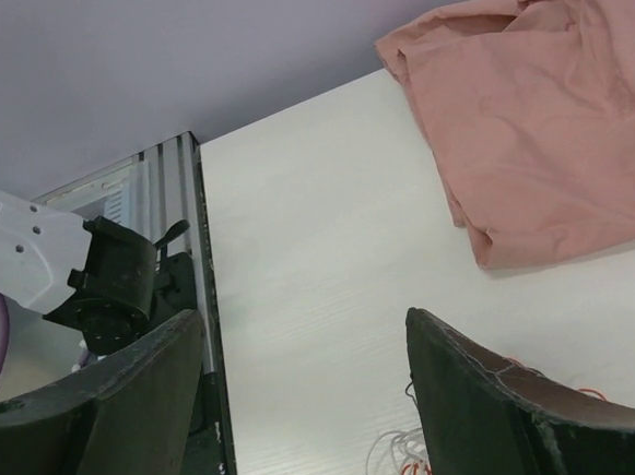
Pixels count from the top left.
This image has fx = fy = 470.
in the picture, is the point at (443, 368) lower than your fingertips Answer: yes
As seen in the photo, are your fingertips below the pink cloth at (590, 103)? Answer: yes
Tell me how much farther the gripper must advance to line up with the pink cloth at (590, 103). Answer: around 0.320 metres
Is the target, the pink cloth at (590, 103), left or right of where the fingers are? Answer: right
